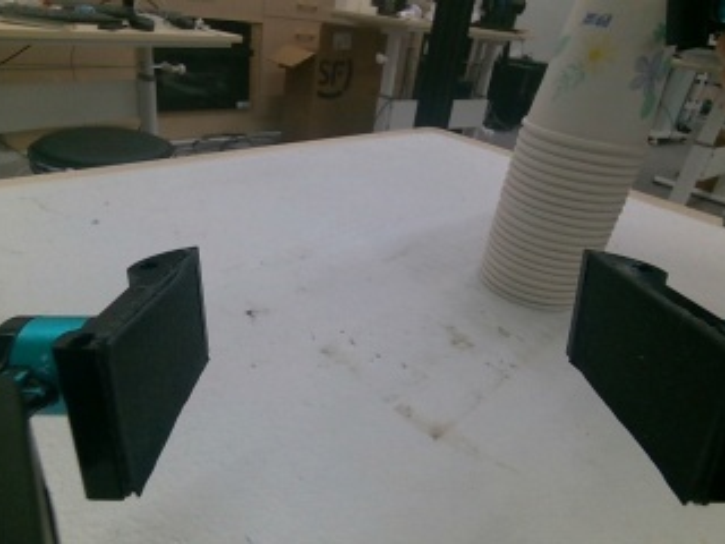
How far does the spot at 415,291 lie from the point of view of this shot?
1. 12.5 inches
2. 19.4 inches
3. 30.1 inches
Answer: 1
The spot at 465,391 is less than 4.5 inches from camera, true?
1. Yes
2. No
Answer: 2
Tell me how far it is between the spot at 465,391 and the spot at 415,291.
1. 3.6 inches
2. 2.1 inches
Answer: 1
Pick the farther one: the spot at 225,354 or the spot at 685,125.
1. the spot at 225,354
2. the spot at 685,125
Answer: 2
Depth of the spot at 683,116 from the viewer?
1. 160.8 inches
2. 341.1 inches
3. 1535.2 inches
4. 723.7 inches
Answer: 1
